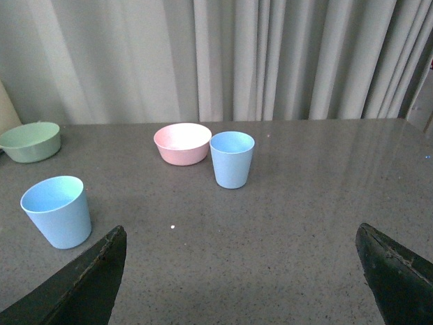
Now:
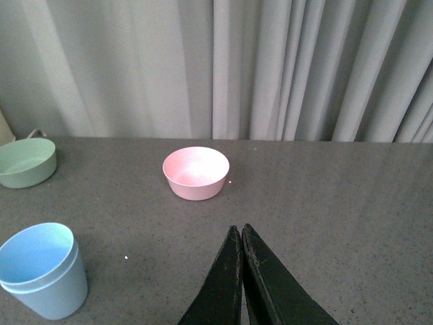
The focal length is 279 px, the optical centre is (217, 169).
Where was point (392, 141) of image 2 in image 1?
[360, 117]
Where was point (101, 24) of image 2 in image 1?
[98, 21]
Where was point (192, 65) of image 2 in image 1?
[178, 54]
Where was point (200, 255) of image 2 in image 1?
[186, 203]
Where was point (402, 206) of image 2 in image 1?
[363, 164]
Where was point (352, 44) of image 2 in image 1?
[315, 31]
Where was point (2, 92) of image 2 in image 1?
[11, 85]
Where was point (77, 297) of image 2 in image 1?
[82, 229]
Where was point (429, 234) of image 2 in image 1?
[384, 183]
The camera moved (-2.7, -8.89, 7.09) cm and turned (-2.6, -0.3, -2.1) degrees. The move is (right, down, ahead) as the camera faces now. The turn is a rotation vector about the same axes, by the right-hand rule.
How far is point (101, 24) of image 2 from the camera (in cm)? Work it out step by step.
Same point in image 1: (98, 21)
Lens distortion: small
Corrected for the turn = (98, 21) rotated by (2.6, 0.3, 2.1) degrees = (103, 0)
Parallax in y = 0 − 24 = -24 px
Pixels from centre = 0 − 169 = -169 px
Depth = (focal length × move down − pixels from centre × move ahead) ÷ parallax = (279 × (-8.89) − (-169) × 7.09) ÷ (-24) = (-2480.31 − (-1198.21)) ÷ (-24) = -1282.1 ÷ (-24) = 53.4 cm
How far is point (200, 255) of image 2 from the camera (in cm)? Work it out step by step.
Same point in image 1: (186, 203)
Lens distortion: small
Corrected for the turn = (186, 203) rotated by (2.6, 0.3, 2.1) degrees = (187, 189)
Parallax in y = 189 − 255 = -66 px
Pixels from centre = 189 − 169 = 20 px
Depth = (focal length × move down − pixels from centre × move ahead) ÷ parallax = (279 × (-8.89) − 20 × 7.09) ÷ (-66) = (-2480.31 − 141.8) ÷ (-66) = -2622.11 ÷ (-66) = 39.7 cm
